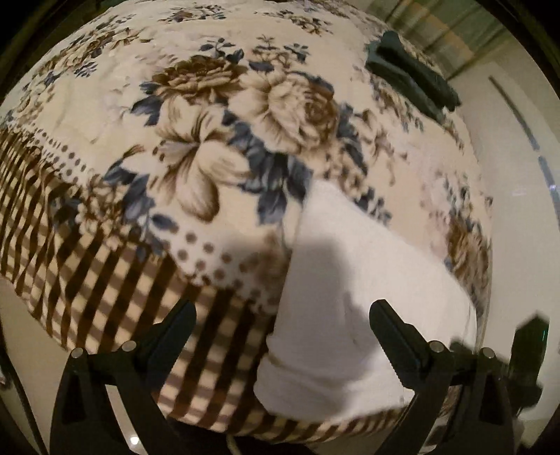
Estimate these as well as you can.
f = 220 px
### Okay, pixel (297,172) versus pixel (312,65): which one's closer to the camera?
Pixel (297,172)

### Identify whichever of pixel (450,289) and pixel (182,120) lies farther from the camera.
Pixel (450,289)

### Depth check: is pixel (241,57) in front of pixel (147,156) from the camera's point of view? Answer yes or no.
No

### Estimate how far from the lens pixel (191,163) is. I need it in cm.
Roughly 21.0cm

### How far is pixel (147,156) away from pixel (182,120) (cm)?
Roughly 6.5cm

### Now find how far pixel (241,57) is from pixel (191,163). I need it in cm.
Roughly 24.1cm

